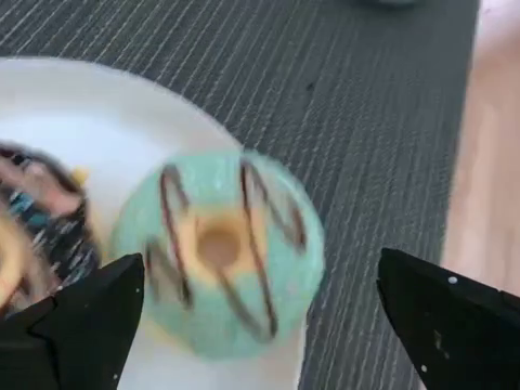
To back off from the mint donut at pixel (218, 255), should the gripper slide right or left?

right

If we drive the gripper forward 2 inches, do the fingertips go past the point where they'd be even with the mint donut at pixel (218, 255)? Yes or no?

yes

